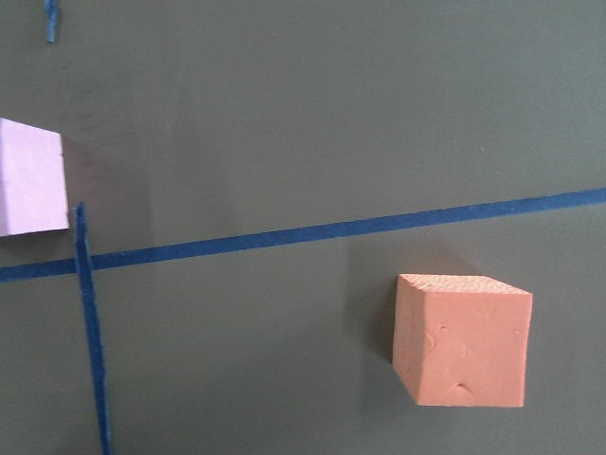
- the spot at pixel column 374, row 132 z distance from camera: 28.0 cm
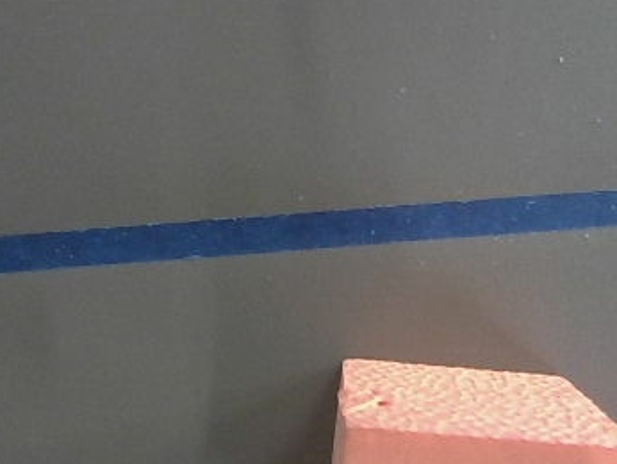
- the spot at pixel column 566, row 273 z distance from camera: 22.1 cm
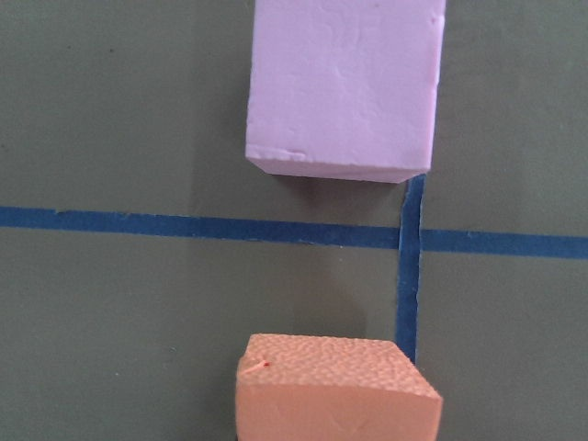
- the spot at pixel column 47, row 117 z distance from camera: 20.5 cm
